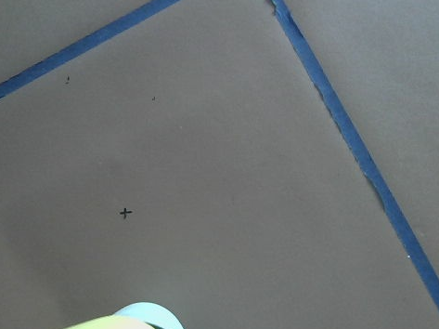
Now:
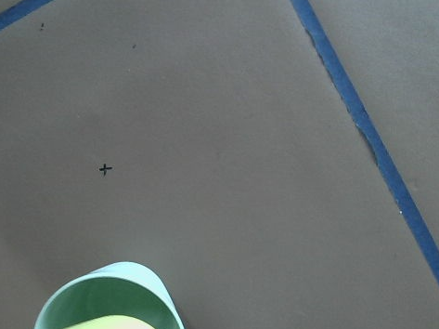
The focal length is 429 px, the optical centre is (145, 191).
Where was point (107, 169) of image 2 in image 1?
[127, 213]
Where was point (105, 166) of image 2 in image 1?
[125, 210]
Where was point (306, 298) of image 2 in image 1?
out of view
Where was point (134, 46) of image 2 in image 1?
[153, 98]
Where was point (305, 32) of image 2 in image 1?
[314, 86]
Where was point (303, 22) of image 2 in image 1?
[311, 78]
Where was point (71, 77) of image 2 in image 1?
[95, 127]
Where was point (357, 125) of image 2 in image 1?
[365, 174]
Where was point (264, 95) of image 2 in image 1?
[276, 144]
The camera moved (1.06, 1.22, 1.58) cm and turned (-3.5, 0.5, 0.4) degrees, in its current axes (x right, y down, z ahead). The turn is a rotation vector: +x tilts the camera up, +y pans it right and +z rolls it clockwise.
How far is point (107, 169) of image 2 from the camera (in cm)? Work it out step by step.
Same point in image 1: (127, 213)
Lens distortion: small
Corrected for the turn = (127, 213) rotated by (3.5, -0.5, -0.4) degrees = (123, 187)
Parallax in y = 187 - 169 = 18 px
Pixels from centre = 187 - 191 = -4 px
Depth = (focal length * move down - pixels from centre * move ahead) / parallax = (429 * 1.22 - (-4) * 1.58) / 18 = (523.38 - (-6.32)) / 18 = 529.7 / 18 = 29.4 cm
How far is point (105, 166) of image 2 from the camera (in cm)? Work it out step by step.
Same point in image 1: (125, 210)
Lens distortion: small
Corrected for the turn = (125, 210) rotated by (3.5, -0.5, -0.4) degrees = (121, 184)
Parallax in y = 184 - 166 = 18 px
Pixels from centre = 184 - 191 = -7 px
Depth = (focal length * move down - pixels from centre * move ahead) / parallax = (429 * 1.22 - (-7) * 1.58) / 18 = (523.38 - (-11.06)) / 18 = 534.44 / 18 = 29.7 cm
